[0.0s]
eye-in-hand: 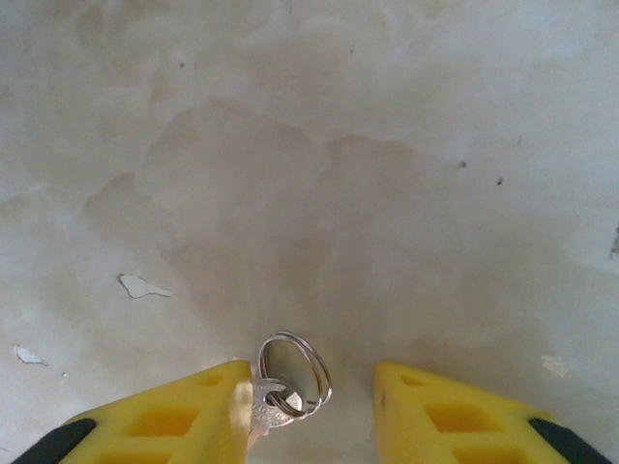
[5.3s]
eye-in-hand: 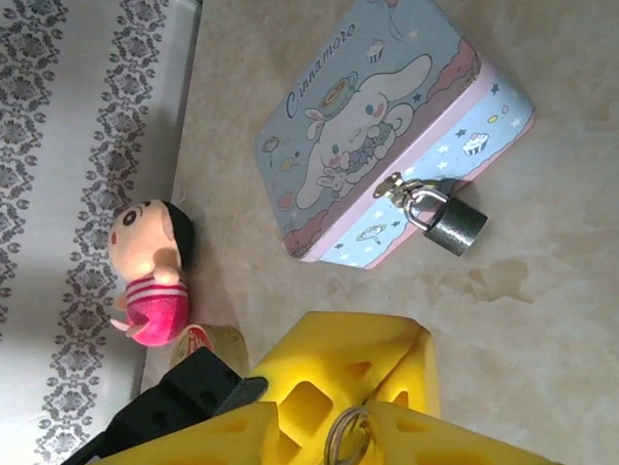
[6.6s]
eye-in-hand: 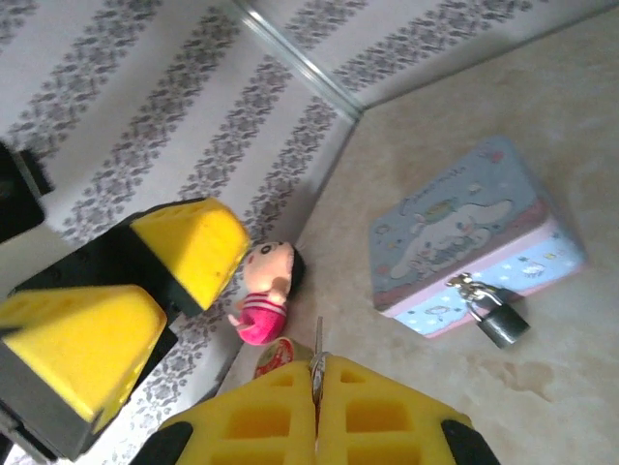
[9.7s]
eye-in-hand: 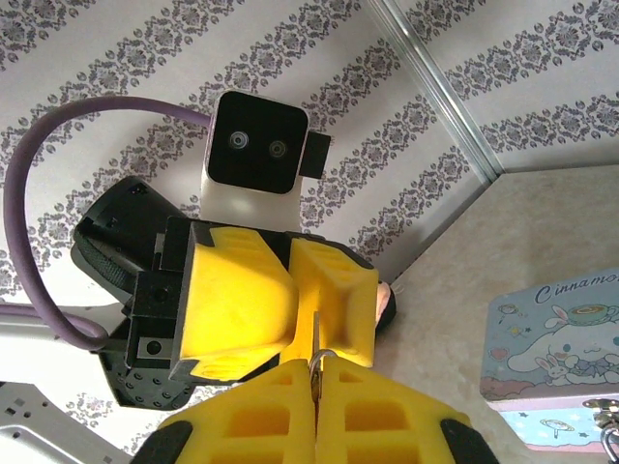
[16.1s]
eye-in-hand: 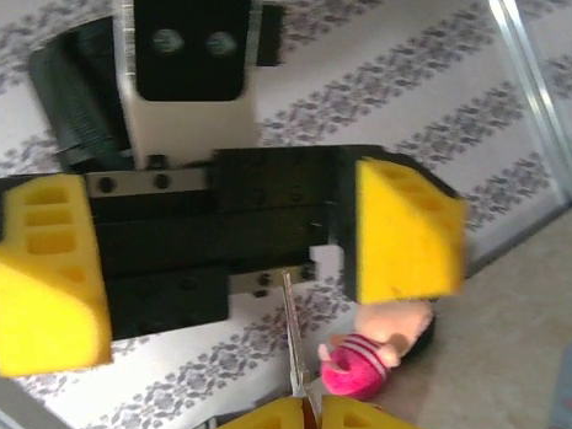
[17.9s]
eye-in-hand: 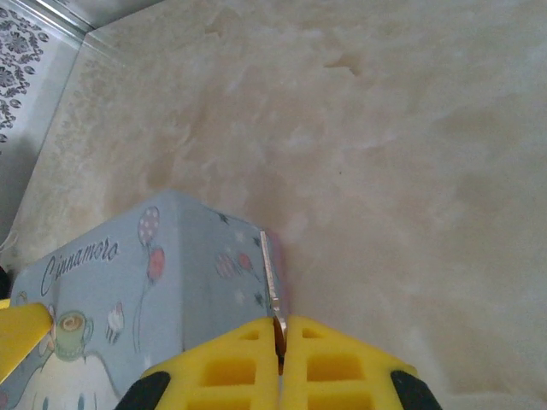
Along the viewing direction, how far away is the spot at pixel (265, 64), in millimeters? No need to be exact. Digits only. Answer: 247
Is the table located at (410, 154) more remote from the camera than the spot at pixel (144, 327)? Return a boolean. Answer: true
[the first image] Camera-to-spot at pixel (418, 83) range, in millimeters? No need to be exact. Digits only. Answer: 77
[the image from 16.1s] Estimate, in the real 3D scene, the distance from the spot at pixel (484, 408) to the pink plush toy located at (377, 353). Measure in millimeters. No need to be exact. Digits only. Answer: 143
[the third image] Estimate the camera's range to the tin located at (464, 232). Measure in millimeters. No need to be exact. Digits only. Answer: 331
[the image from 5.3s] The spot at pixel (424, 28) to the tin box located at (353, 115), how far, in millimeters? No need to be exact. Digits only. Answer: 66
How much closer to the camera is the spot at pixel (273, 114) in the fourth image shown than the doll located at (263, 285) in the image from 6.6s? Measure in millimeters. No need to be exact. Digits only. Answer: 450
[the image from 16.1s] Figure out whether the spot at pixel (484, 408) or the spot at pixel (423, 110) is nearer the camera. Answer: spot at pixel (484, 408)
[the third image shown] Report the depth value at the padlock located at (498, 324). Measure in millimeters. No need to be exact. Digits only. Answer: 320
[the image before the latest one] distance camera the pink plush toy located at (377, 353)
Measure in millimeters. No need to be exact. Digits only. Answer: 600
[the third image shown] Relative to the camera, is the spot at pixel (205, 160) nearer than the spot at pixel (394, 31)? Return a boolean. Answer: false
